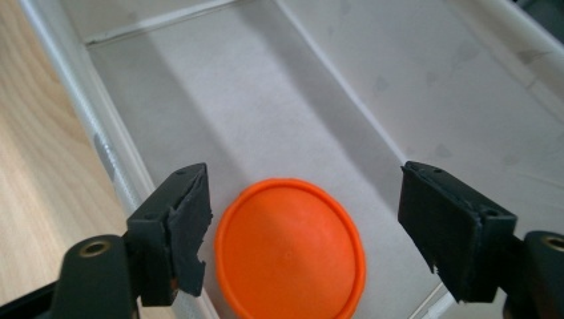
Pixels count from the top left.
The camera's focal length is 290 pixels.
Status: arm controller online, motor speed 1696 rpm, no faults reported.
- camera to the surface at (139,219) distance pls
Answer in meters.
- 0.065 m
- The surface at (107,75) is how far from the camera? Answer in meters.
- 0.330 m
- how far away is the surface at (361,79) from the camera in this shot
Answer in meters.
- 0.359 m
- Check if the bin at pixel (319,100) is closer to camera than the orange disc at pixel (290,247). Reply YES or NO.
- NO
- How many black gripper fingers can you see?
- There are two black gripper fingers.
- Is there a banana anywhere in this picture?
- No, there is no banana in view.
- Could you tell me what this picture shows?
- A gripper with two black fingers is held over a pale, box-like container with a round orange object in it, and a wood-grain surface is visible to the left.
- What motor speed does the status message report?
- 1696 rpm
